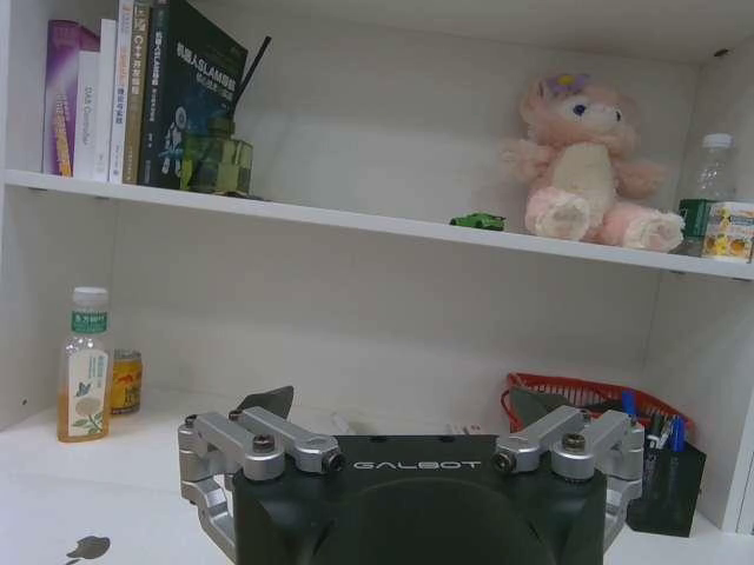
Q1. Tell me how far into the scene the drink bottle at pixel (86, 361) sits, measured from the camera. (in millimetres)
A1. 605 mm

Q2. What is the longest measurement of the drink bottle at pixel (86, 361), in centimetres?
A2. 20.6 cm

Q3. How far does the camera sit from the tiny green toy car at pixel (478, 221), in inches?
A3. 24.3 in

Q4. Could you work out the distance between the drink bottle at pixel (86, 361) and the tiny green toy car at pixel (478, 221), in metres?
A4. 0.549 m

